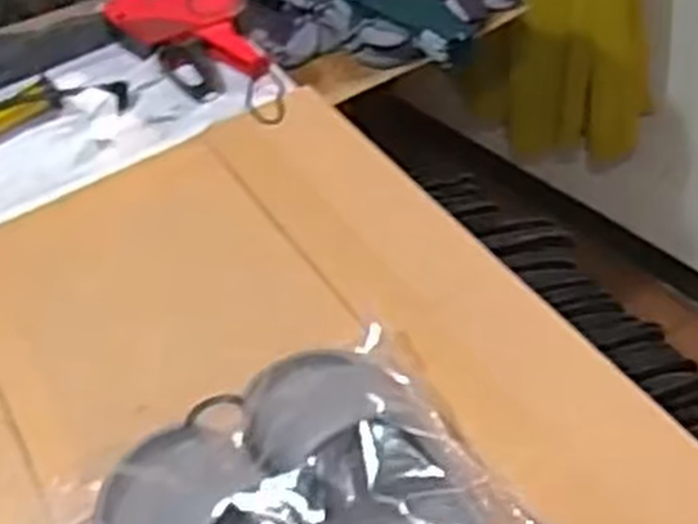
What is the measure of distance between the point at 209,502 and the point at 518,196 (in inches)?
62.06

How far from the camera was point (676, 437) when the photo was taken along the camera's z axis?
65.9 centimetres

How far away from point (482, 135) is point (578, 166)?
0.848 ft

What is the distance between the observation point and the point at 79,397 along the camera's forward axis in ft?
2.632

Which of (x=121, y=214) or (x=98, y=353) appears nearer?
(x=98, y=353)

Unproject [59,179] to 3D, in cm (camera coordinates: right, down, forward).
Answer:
(-28.4, -8.6, 102.6)

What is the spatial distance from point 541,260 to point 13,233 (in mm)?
596

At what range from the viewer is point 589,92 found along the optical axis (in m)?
1.710

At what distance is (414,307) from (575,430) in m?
0.165

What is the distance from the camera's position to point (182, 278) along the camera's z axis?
2.875 feet

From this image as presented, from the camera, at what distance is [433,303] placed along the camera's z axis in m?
0.783

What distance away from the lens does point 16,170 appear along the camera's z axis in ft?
3.410

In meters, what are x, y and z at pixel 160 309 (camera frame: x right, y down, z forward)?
(-0.153, 0.037, 0.855)

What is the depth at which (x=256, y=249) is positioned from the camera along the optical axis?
2.853 ft

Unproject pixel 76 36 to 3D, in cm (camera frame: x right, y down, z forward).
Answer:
(-35.2, -30.0, 132.3)

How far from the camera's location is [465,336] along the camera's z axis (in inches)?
29.96

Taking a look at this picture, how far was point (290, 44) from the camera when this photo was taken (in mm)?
1304

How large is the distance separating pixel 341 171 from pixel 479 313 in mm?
217

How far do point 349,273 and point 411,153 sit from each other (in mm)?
1363
